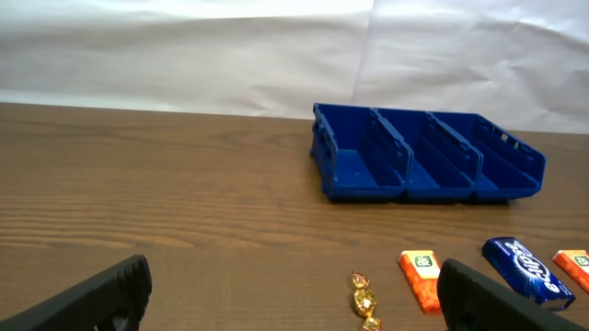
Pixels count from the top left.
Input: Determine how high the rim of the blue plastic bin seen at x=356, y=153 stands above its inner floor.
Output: about 8.0 cm
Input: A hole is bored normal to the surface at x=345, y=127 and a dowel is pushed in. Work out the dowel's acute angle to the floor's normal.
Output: about 89 degrees
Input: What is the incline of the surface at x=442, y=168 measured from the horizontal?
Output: about 89 degrees
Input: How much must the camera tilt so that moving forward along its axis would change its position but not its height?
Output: about 32 degrees
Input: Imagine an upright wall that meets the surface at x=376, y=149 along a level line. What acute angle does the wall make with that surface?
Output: about 4 degrees
